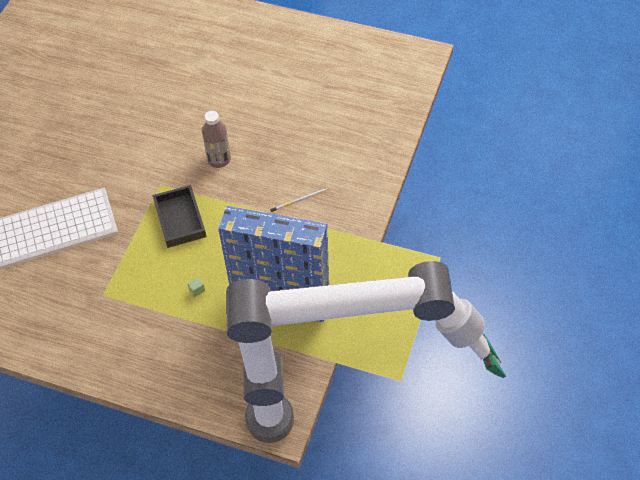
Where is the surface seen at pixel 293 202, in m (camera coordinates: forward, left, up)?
(2.257, 0.060, 0.085)

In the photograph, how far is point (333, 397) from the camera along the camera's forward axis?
2.701 meters

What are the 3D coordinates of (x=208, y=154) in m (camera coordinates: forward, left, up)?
(2.295, 0.257, 0.197)

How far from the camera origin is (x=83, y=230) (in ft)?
7.268

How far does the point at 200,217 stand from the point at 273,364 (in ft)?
1.883

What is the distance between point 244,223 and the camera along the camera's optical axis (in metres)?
1.885

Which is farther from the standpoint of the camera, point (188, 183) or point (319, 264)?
point (188, 183)

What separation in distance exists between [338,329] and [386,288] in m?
0.431

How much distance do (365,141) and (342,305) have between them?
0.802 m

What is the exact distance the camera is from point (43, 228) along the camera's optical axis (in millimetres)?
2221

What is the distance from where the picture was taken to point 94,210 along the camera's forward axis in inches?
88.39

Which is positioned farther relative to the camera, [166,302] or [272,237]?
[166,302]

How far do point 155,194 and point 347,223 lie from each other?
439 millimetres

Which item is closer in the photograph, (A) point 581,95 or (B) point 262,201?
(B) point 262,201

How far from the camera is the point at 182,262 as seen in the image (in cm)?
218.1

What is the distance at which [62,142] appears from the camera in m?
2.380

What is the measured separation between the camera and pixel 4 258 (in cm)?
217.9
